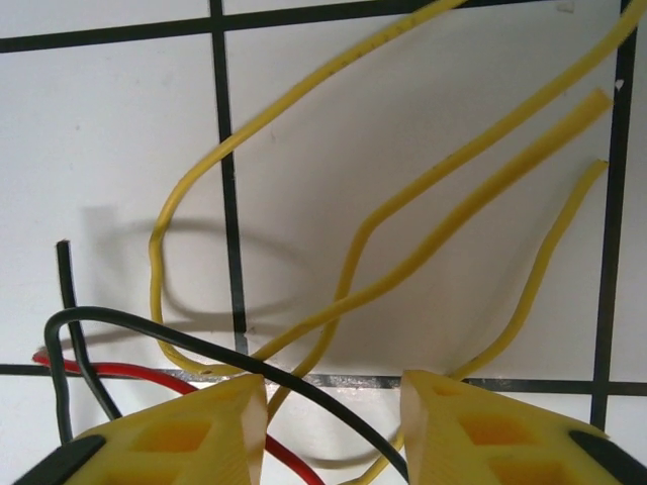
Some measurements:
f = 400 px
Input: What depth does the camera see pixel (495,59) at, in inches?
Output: 3.8 in from the camera.
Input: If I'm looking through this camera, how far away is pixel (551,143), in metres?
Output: The depth is 0.099 m.
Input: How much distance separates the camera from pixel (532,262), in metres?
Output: 0.104 m or so.
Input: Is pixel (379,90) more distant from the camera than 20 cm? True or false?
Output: False
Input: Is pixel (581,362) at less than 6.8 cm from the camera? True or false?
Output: False
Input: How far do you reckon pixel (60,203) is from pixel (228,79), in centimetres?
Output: Just about 6.4 cm.
